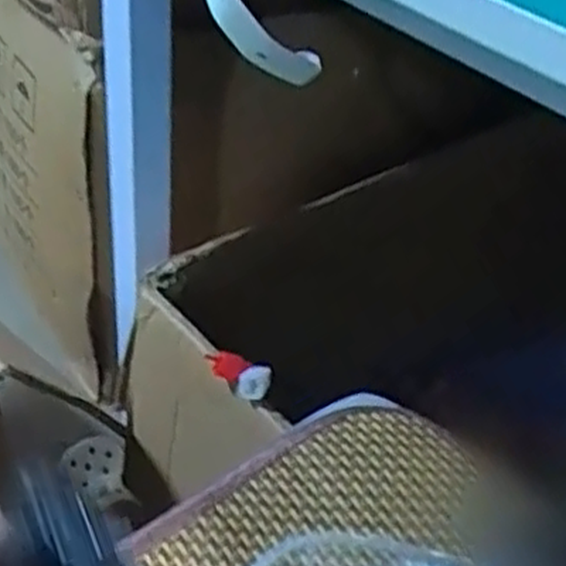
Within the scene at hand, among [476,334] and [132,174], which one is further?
[476,334]

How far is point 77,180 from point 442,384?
0.577 metres

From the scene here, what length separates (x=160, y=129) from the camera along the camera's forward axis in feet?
2.543

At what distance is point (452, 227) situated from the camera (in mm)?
1061

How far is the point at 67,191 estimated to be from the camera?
102.0cm

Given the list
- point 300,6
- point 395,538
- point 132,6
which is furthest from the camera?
point 300,6

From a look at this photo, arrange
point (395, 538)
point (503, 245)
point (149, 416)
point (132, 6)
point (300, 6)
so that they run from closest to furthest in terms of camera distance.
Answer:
point (395, 538)
point (132, 6)
point (149, 416)
point (300, 6)
point (503, 245)

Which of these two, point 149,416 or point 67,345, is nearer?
point 149,416

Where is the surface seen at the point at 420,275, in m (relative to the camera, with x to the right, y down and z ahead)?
(0.179, -0.010, 1.110)

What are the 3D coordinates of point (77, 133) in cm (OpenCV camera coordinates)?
(-22.3, -16.1, 92.0)

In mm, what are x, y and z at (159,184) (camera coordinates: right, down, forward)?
(-119, -95, 819)

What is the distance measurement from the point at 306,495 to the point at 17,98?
72.3 cm

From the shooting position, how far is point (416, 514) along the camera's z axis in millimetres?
440

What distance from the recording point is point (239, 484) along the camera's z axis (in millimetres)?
439

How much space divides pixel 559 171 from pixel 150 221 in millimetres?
497

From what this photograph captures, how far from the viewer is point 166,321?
0.700 meters

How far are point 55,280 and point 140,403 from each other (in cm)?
43.5

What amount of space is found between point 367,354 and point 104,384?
0.359 meters

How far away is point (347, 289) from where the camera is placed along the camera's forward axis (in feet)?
3.673

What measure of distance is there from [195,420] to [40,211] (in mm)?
489

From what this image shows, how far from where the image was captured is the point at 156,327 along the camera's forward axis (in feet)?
2.342

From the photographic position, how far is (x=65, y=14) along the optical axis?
2.862ft

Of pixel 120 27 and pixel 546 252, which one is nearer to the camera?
pixel 120 27
